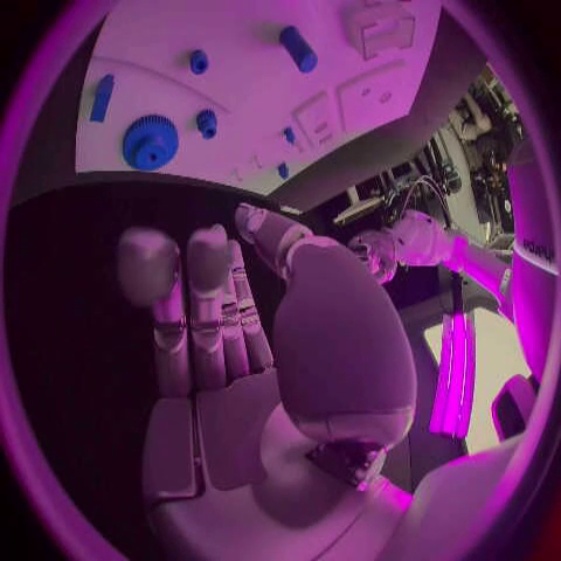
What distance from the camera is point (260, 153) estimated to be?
22.7 cm

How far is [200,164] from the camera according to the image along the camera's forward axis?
0.19 metres

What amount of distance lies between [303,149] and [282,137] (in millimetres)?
66

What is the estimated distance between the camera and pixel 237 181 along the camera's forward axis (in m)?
0.28

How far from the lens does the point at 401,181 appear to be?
1000mm

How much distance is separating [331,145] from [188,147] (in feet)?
0.86

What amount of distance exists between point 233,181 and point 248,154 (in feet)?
0.21

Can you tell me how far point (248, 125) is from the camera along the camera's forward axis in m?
0.16

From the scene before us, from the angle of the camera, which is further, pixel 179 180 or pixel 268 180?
pixel 268 180

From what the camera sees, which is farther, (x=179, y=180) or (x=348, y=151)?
(x=348, y=151)

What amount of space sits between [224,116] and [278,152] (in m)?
0.13

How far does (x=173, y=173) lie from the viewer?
172 millimetres

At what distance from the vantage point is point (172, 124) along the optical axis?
10.7 centimetres

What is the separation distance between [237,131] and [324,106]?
4.72 inches

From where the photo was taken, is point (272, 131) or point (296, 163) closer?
point (272, 131)

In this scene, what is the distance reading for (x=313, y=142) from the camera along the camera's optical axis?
23.3 cm

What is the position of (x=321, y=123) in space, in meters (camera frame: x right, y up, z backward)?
(0.069, 0.193, -0.191)

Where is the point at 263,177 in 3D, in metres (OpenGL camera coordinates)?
(-0.028, 0.173, -0.303)

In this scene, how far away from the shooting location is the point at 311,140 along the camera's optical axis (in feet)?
0.75

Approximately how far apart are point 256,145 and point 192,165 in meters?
0.10

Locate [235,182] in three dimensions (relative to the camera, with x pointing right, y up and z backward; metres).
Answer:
(-0.079, 0.150, -0.276)
